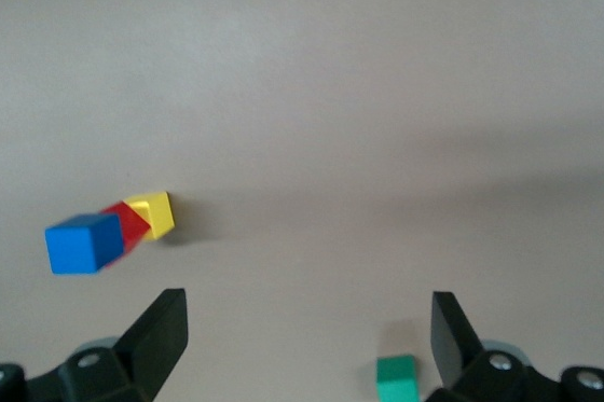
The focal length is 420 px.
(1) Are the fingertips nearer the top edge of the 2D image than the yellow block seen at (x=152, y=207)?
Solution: Nope
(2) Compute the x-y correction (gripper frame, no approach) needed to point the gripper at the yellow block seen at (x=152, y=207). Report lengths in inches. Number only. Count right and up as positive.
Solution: [-8.7, -2.0]
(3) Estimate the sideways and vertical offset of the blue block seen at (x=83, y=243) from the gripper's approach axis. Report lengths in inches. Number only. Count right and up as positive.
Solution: [-9.5, -2.3]
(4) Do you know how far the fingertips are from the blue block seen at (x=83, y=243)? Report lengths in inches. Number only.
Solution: 13.6
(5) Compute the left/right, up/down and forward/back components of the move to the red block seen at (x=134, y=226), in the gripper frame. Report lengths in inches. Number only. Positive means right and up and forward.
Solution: [-9.0, -2.6, 12.6]
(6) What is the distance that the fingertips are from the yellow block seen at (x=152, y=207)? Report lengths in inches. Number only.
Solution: 16.4
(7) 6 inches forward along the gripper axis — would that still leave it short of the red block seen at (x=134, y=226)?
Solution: Yep
